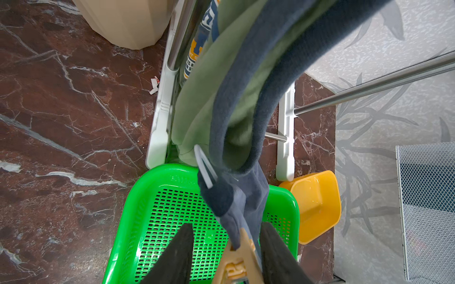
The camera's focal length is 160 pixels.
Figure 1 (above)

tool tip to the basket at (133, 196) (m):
0.194
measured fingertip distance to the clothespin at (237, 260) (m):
0.015
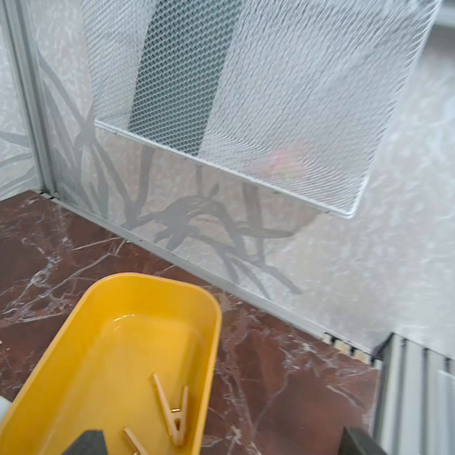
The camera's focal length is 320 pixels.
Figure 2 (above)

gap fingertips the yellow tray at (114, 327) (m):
0.349
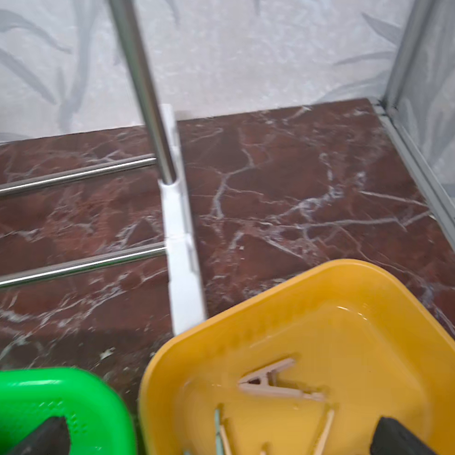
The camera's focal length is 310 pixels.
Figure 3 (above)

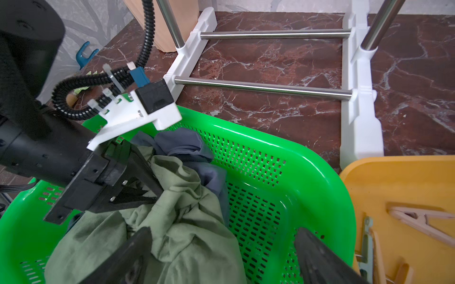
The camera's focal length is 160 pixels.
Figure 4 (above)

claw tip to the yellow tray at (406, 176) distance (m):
0.247
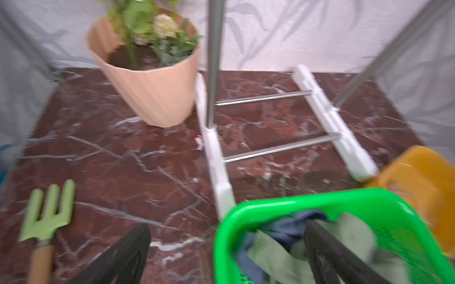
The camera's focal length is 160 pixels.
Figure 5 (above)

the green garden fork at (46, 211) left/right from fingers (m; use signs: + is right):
-0.333
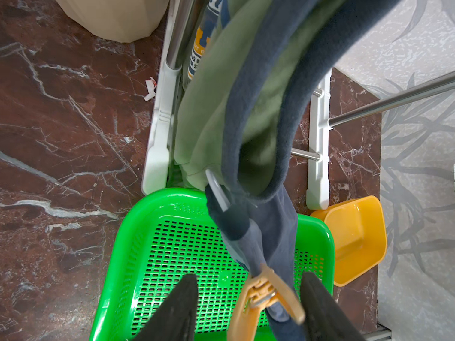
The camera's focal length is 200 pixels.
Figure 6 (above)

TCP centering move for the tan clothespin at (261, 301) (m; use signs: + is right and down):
+0.007, +0.017
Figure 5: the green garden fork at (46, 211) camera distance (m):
0.295
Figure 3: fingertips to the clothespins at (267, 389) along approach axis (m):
0.141
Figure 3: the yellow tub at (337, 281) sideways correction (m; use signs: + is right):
+0.115
